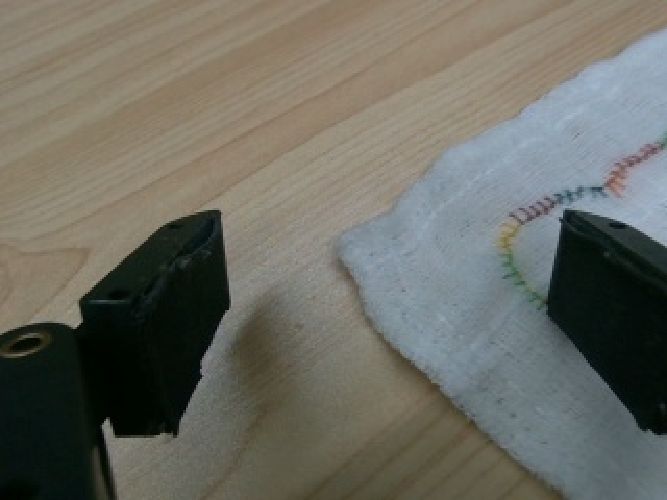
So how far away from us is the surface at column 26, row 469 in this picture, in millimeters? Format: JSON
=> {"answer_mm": 48}
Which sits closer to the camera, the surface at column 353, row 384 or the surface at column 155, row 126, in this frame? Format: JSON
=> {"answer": "surface at column 353, row 384"}
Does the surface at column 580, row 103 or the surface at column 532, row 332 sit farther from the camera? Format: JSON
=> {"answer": "surface at column 580, row 103"}
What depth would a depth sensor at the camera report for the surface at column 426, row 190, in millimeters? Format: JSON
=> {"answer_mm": 120}
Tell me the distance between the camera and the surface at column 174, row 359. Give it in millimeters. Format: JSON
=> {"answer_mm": 76}
